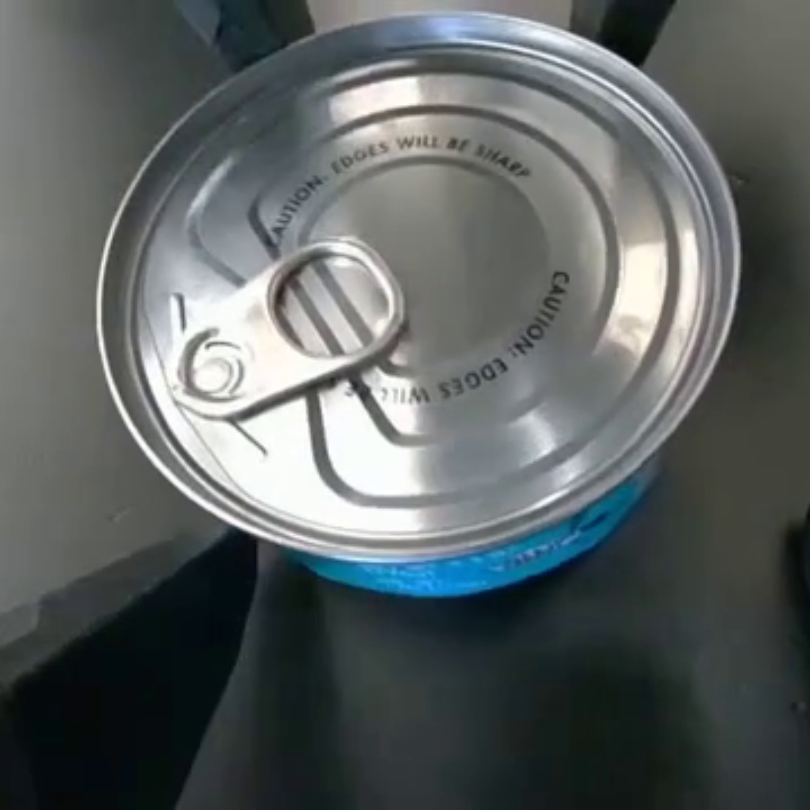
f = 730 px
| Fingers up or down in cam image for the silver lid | up |
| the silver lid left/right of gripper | left |
